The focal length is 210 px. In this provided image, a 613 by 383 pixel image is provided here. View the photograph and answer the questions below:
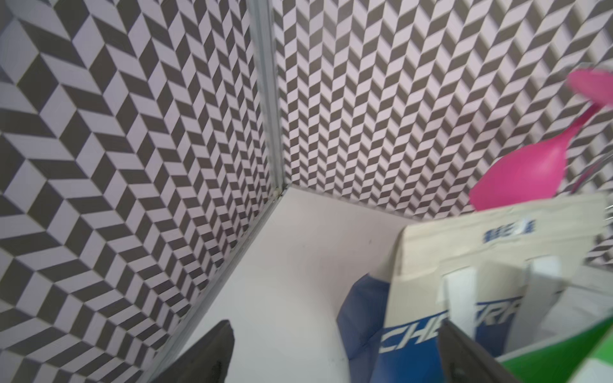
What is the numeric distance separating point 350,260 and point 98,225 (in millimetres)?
384

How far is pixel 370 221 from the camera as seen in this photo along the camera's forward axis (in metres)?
0.547

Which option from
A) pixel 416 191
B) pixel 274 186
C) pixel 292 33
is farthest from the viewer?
pixel 274 186

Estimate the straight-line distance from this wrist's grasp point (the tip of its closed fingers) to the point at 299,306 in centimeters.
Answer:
31.0

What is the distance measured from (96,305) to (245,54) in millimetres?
406

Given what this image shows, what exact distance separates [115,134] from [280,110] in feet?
1.123

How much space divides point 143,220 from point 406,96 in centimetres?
47.0

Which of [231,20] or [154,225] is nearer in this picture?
[154,225]

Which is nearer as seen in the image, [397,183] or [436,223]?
[436,223]

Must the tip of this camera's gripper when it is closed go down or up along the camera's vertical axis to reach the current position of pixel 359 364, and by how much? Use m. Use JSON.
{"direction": "down", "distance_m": 0.153}

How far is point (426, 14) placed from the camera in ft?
1.116

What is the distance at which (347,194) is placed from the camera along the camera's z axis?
1.985ft

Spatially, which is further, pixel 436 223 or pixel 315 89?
pixel 315 89

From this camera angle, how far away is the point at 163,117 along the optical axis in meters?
0.264

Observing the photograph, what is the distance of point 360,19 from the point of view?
0.369 meters

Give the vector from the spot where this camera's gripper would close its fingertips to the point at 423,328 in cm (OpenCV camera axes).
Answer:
(8.3, 4.7, 8.8)

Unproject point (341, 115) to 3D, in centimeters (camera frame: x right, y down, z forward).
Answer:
(3.7, -19.1, 48.4)

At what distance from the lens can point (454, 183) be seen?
0.497 metres

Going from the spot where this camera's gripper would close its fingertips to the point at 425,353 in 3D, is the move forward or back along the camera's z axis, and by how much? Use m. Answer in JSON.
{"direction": "forward", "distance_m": 0.103}

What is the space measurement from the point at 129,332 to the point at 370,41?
0.558 metres

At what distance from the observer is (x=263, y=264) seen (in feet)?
1.432

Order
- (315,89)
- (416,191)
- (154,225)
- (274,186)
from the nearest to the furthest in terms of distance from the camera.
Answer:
1. (154,225)
2. (315,89)
3. (416,191)
4. (274,186)

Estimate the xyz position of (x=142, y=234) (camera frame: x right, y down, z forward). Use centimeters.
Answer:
(-23.2, 3.4, 27.1)

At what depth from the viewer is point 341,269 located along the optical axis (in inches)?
17.22

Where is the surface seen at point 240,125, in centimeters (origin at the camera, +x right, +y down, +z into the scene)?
(-16.7, -14.8, 42.1)

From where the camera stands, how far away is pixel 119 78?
0.211 m

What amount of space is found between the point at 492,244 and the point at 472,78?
33.9 centimetres
